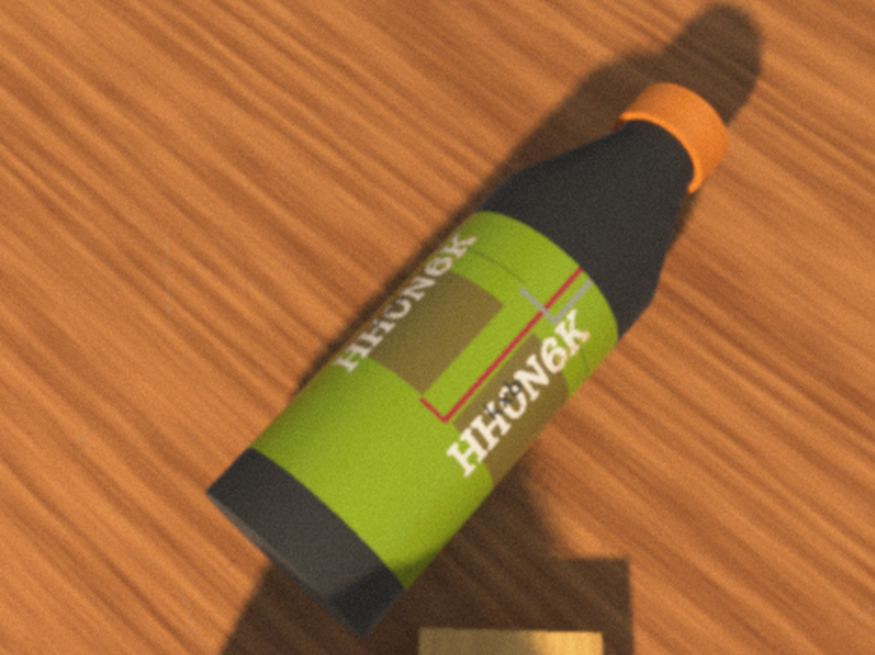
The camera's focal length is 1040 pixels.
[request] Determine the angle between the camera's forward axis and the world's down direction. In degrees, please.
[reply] 23
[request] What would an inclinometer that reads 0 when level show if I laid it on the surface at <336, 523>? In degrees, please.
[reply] 17
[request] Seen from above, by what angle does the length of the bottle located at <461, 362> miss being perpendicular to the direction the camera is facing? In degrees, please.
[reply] 50
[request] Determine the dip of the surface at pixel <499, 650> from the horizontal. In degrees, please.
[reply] 0
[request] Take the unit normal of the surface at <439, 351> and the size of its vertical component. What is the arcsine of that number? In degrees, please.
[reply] 87
